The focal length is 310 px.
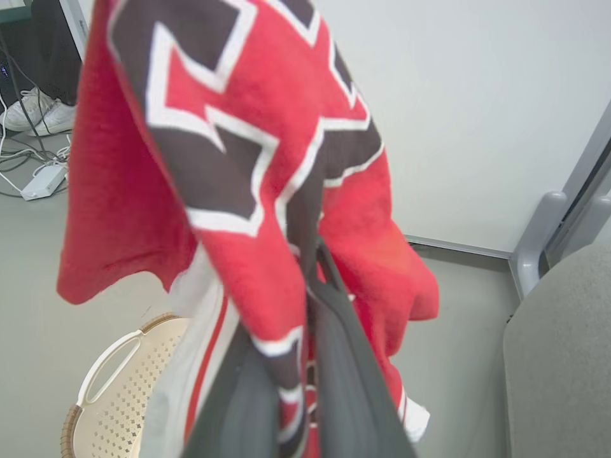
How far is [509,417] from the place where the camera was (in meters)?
0.383

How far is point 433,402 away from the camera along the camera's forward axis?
516 millimetres

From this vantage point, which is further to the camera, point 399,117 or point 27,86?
point 27,86

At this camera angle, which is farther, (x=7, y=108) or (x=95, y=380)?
(x=7, y=108)

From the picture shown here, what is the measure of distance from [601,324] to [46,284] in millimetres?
1001

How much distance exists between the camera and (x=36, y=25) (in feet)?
4.088

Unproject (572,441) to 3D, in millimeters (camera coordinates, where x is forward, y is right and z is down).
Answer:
(260, 234, 187)

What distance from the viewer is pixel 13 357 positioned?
1.906ft

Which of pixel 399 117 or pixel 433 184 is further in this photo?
pixel 433 184

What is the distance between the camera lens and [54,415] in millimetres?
501

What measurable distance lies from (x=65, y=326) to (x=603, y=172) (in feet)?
3.490

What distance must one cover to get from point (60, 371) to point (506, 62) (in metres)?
0.926

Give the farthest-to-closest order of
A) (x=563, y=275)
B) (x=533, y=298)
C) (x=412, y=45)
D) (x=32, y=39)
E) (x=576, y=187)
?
(x=32, y=39), (x=576, y=187), (x=412, y=45), (x=533, y=298), (x=563, y=275)

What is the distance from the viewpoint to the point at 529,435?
328 millimetres

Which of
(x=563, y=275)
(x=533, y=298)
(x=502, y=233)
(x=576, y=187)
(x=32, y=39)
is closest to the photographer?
(x=563, y=275)

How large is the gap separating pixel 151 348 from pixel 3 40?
1.561 m

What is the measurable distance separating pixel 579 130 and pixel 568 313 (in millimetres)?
334

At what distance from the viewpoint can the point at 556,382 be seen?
1.010 feet

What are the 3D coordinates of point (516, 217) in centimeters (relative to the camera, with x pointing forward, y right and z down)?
(61.1, 41.7, -2.4)

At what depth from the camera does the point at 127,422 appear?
0.445 metres

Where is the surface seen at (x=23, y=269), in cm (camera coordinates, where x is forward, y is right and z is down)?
(75.9, -72.0, 10.3)

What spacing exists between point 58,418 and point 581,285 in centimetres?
77.6

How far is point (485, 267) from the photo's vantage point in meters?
0.744
